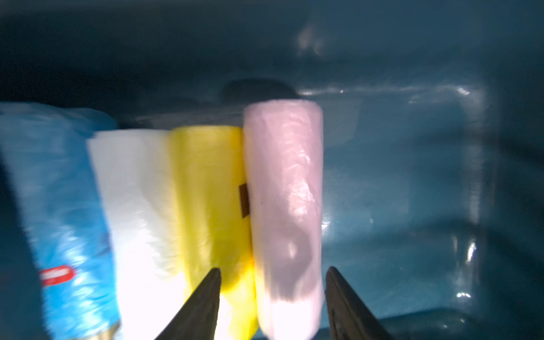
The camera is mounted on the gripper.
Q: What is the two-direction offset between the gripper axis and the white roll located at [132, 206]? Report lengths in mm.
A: Left 73 mm / up 26 mm.
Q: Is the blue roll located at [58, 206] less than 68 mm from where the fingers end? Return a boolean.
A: False
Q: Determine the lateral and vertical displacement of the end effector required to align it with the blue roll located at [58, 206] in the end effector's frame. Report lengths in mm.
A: Left 109 mm / up 29 mm.
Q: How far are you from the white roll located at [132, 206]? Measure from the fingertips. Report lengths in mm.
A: 80 mm.
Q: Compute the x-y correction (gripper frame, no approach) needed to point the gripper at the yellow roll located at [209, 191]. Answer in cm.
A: Left 3.3 cm / up 3.3 cm.
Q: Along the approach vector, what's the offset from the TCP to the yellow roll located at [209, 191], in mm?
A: 23 mm.
